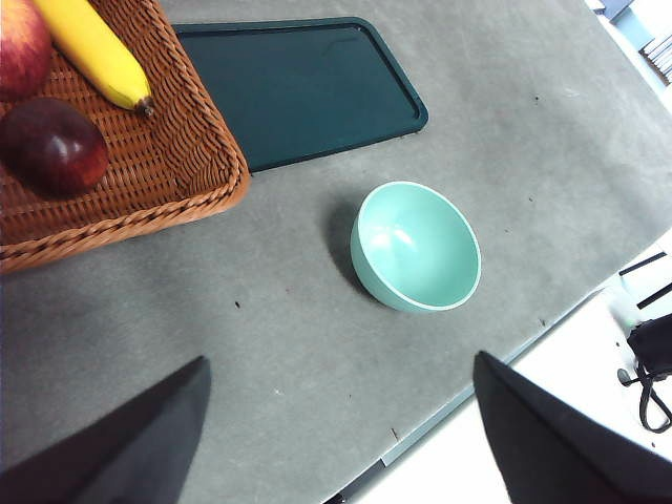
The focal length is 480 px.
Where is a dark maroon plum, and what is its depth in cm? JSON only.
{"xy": [53, 147], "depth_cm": 29.0}
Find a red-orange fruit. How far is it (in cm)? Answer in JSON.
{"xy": [21, 47], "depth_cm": 30.5}
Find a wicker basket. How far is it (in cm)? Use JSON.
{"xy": [168, 158], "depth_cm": 37.7}
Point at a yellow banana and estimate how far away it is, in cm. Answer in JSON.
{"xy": [95, 47], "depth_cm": 34.9}
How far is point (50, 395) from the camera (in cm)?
29.0
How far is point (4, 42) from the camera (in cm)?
29.7
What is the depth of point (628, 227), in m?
0.65
